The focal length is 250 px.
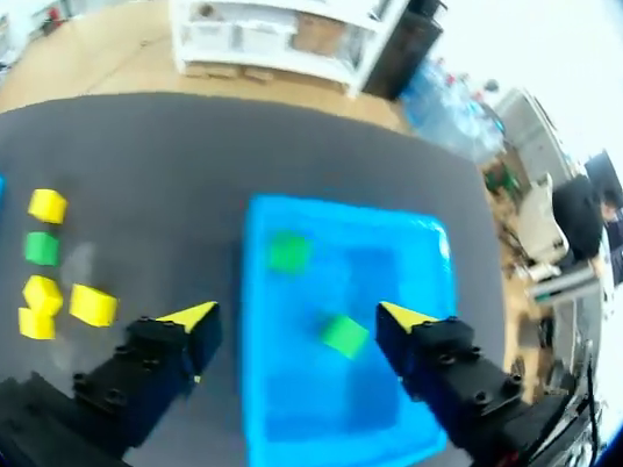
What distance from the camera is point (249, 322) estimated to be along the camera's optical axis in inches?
5.83

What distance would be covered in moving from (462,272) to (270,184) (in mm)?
274

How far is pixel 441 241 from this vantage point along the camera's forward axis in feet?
0.666

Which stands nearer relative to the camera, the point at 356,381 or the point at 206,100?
the point at 356,381

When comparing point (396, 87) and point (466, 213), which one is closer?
point (466, 213)

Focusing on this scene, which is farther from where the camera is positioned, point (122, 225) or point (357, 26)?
point (357, 26)

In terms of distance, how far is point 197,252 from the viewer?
21.7 cm

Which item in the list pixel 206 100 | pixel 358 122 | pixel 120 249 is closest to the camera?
pixel 120 249

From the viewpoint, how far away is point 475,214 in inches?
13.18

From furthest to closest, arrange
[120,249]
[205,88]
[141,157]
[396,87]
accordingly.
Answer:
[396,87] → [205,88] → [141,157] → [120,249]

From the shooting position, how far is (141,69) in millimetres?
1078

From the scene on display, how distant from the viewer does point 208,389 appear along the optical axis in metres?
0.179

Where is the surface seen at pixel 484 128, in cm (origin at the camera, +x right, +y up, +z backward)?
(103.2, 60.7, -109.5)

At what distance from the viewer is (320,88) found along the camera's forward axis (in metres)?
1.355

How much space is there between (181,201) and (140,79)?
1590 millimetres

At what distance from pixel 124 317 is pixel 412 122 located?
1747mm

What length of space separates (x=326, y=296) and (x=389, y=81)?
1.600 metres

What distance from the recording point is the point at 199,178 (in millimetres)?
240

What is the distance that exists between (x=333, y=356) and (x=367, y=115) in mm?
1487

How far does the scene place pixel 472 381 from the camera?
0.168 feet

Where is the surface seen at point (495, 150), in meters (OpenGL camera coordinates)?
(1.141, 0.493, -1.137)

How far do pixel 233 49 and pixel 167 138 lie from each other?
128.3 cm

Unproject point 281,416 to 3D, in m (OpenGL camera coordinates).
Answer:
(-0.027, -0.173, -0.183)
